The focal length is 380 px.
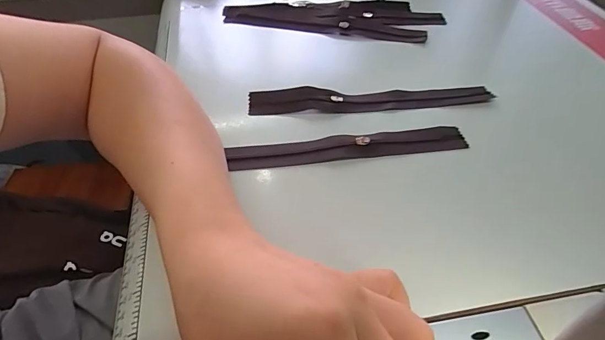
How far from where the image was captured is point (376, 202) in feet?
1.169

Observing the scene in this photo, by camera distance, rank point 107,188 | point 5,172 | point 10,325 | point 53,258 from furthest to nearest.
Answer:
point 5,172 → point 107,188 → point 53,258 → point 10,325

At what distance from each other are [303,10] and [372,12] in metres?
0.082

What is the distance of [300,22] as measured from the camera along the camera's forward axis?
0.439m

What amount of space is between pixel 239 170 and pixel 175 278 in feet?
0.414

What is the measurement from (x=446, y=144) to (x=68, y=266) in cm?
49.2

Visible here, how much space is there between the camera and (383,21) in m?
0.440

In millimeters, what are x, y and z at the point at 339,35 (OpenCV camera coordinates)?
(41, -152, 430)

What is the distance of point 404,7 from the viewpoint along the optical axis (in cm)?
45.6

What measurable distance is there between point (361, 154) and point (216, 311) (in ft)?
0.584

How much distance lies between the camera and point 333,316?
14.4 centimetres

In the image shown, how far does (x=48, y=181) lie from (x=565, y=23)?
0.813 meters

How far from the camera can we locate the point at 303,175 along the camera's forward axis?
0.979ft

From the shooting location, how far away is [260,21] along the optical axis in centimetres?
44.2

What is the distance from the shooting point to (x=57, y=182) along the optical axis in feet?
2.234

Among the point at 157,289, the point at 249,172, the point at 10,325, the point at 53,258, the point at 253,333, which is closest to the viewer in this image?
the point at 253,333

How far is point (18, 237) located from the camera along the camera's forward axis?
55.6 centimetres

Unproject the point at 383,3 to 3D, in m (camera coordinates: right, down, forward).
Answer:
(0.098, -0.201, 0.460)

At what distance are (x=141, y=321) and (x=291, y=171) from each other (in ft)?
0.467

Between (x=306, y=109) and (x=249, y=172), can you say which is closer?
(x=249, y=172)

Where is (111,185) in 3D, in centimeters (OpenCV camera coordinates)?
(-34.0, 2.8, 68.0)

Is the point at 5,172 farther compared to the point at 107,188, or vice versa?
the point at 5,172
